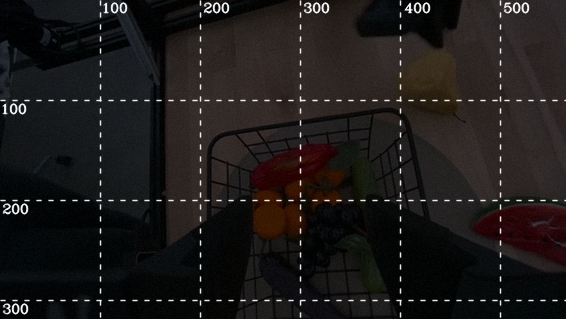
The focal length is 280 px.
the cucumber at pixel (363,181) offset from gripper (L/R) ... 10.1 centimetres right.
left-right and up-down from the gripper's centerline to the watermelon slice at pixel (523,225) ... 28.1 centimetres right, 13.4 centimetres down.
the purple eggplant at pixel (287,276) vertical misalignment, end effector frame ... 21.8 centimetres down.
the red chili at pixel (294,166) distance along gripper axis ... 23.3 centimetres.
